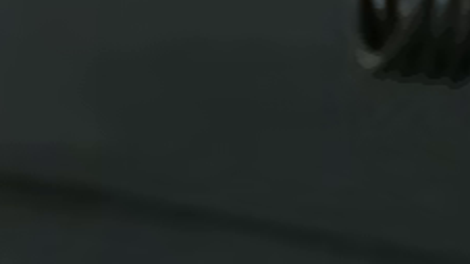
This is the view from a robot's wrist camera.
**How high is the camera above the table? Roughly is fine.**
17 inches

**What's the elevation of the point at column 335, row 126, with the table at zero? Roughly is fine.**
0 inches

